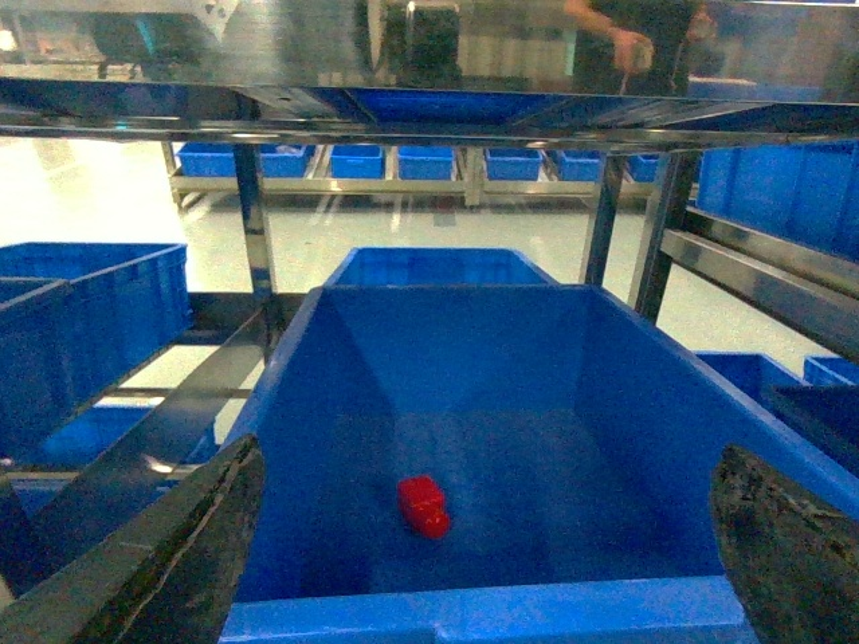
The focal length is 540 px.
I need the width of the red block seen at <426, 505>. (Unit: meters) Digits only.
0.045

